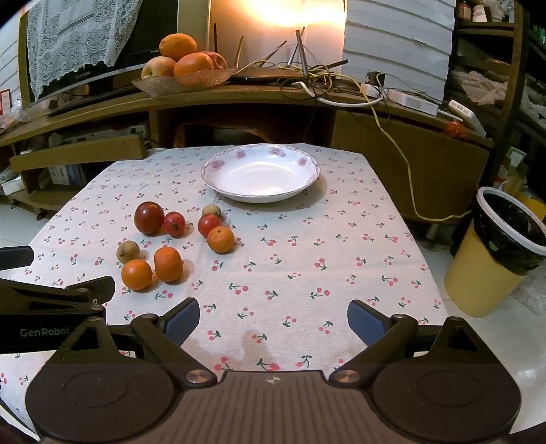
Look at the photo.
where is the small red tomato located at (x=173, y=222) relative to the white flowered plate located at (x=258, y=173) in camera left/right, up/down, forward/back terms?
left 9.3 centimeters, then down 8.9 centimeters, then back 12.4 centimeters
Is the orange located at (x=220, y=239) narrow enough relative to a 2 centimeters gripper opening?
nope
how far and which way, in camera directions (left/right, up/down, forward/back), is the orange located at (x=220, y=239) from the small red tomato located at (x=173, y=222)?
right 6.2 centimeters, then down 2.0 centimeters, then back 1.4 centimeters
